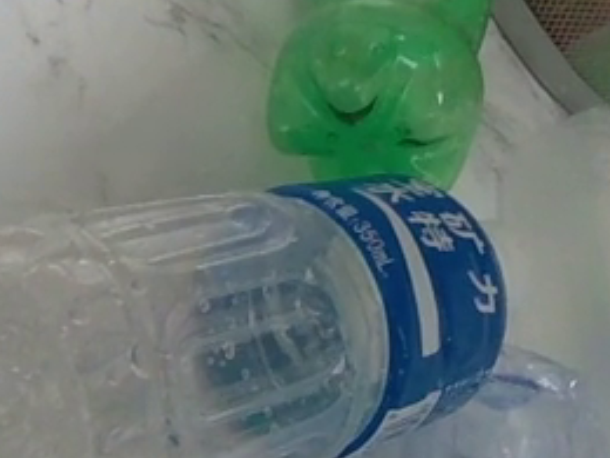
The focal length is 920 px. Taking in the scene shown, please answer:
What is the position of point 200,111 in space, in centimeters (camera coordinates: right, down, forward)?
(-3.0, -3.4, 26.4)

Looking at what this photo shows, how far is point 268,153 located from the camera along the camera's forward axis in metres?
0.277

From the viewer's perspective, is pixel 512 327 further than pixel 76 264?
Yes

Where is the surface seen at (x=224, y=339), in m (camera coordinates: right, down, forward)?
(-0.014, 0.019, 0.166)

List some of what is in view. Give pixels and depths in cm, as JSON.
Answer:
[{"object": "bottles", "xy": [228, 353], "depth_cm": 16.6}]

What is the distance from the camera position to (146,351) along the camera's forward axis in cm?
15.4

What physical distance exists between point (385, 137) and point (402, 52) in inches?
0.94

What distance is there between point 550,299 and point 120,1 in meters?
0.168

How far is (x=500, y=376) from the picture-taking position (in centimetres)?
25.6

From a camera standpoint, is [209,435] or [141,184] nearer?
[209,435]

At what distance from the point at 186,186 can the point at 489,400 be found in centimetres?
10.4

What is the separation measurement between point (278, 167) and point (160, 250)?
0.378 ft

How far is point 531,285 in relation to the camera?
1.046 ft

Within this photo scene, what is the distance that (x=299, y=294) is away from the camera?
18.2 centimetres

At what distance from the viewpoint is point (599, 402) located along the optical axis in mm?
277

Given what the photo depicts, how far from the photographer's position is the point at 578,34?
0.380 meters

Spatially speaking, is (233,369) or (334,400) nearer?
(233,369)

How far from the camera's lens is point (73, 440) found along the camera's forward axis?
148 mm
